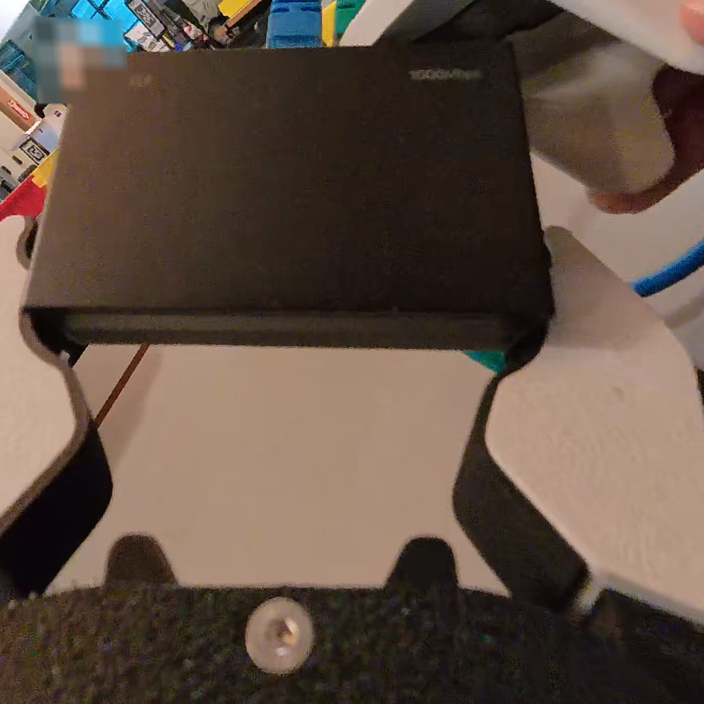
**Question:** Measure how far the black switch at (285, 180) and the surface at (12, 326) are from each other. [mm]
**Answer:** 50 millimeters

**Question:** Please give distance of the surface at (175, 618) from the surface at (376, 290). [mm]
**Answer:** 50 millimeters

**Question:** What distance is the black switch at (285, 180) from the camera at in mm?
**Answer:** 88 millimeters

**Question:** The surface at (224, 370) — depth in mm?
**Answer:** 385 millimeters

